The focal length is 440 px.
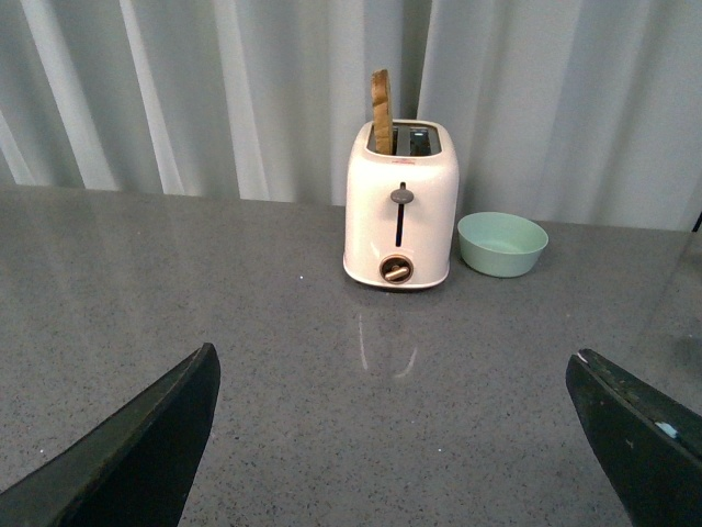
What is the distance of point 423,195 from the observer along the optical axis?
46.4 cm

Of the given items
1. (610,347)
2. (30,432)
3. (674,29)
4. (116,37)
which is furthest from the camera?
(116,37)

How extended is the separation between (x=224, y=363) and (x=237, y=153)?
0.432 m

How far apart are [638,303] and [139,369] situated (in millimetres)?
578

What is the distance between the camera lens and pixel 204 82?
0.707m

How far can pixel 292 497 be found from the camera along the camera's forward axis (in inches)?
12.64

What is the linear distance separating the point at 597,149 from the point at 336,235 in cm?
42.4

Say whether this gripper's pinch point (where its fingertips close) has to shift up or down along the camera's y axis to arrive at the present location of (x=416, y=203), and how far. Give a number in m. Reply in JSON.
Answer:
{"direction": "up", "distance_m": 0.092}

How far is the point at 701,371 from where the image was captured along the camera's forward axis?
1.436ft

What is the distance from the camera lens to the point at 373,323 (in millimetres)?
498

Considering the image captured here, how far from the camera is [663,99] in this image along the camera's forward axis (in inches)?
24.24

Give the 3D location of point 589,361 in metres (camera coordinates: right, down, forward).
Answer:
(0.051, 0.020, 0.093)

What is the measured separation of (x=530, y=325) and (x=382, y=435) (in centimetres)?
23.1

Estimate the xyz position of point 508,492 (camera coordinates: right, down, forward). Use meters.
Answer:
(0.118, 0.167, 0.326)

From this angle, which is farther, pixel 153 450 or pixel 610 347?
pixel 610 347

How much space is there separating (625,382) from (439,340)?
1.295 ft

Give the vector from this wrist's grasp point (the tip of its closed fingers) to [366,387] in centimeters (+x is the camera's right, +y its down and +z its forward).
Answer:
(0.6, 9.0, 31.4)

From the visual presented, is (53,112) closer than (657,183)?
No

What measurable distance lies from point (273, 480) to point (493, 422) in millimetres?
192

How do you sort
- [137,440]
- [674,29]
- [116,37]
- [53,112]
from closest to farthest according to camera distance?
1. [137,440]
2. [674,29]
3. [116,37]
4. [53,112]

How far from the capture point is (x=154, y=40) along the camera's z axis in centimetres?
65.0

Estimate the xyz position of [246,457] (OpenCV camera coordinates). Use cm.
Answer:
(-8.4, 15.1, 35.0)

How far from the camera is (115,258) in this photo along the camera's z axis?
618 millimetres

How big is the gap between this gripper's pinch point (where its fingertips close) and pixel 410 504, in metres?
0.265

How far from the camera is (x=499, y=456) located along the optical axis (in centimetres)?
35.2

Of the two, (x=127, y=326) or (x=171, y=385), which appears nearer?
(x=171, y=385)

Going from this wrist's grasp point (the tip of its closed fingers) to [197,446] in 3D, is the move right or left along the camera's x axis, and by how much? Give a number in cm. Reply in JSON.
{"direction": "left", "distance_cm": 4.0}
